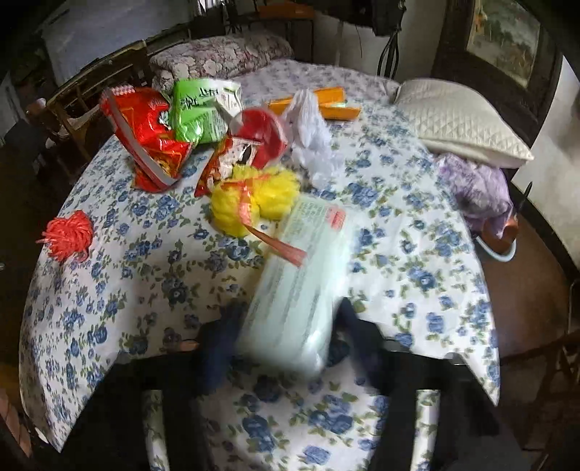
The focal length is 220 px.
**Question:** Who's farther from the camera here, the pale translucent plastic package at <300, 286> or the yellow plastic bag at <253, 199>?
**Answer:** Of the pale translucent plastic package at <300, 286> and the yellow plastic bag at <253, 199>, the one sitting further away is the yellow plastic bag.

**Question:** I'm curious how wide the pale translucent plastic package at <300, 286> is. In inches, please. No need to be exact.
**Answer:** The span of the pale translucent plastic package at <300, 286> from edge to edge is 2 in.

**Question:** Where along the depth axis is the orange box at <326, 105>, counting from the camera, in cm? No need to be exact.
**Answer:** Relative to the camera, the orange box at <326, 105> sits at a depth of 22 cm.

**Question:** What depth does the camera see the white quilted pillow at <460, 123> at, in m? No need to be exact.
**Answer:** The distance from the camera to the white quilted pillow at <460, 123> is 0.30 m.

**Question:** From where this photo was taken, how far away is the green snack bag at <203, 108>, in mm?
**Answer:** In this image, the depth of the green snack bag at <203, 108> is roughly 162 mm.

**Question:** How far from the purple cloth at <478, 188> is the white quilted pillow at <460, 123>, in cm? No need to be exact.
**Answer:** Measured point to point, the white quilted pillow at <460, 123> and the purple cloth at <478, 188> are 15 cm apart.

